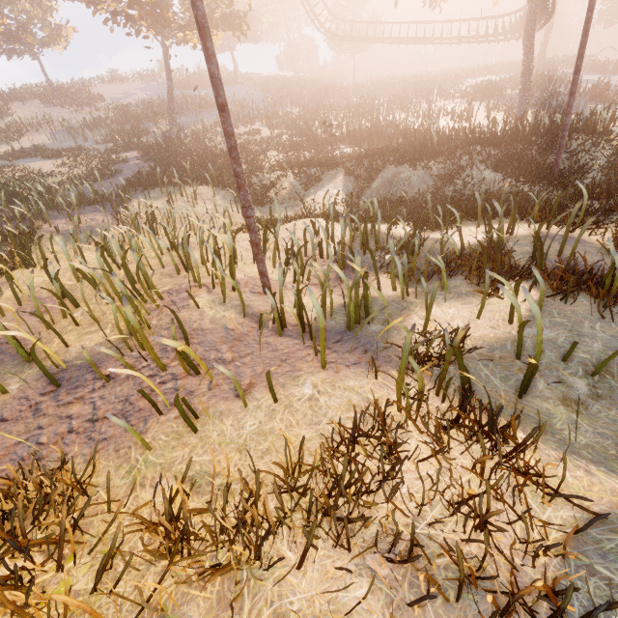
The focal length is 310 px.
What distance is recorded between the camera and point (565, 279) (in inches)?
195

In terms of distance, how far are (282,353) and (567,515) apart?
3.20 m

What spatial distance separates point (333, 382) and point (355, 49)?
189 ft

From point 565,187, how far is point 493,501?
11.2 meters

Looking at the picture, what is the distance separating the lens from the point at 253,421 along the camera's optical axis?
11.3 feet

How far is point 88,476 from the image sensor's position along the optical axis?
325 centimetres

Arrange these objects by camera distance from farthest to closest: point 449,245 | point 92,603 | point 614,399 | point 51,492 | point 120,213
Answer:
1. point 120,213
2. point 449,245
3. point 614,399
4. point 51,492
5. point 92,603

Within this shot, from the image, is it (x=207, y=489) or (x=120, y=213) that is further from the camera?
(x=120, y=213)

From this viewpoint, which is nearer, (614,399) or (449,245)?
(614,399)

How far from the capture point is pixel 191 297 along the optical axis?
4828 millimetres

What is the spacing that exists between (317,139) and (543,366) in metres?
19.7

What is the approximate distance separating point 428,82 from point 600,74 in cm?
1711

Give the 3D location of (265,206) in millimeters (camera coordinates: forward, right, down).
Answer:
(12914, -1836, -4298)

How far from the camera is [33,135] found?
27.1 meters

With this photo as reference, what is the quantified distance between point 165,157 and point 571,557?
21.3 meters

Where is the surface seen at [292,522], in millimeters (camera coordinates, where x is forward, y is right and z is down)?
(2365, -129, 1637)

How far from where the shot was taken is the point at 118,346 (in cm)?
471

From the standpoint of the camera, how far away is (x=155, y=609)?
203cm

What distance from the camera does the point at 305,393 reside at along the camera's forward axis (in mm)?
3672

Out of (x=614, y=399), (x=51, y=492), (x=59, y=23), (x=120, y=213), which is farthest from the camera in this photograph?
(x=59, y=23)

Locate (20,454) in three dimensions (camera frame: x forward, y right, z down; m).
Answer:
(3.54, -3.30, 1.66)

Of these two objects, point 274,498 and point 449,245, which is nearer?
point 274,498

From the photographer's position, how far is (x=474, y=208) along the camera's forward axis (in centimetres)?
892
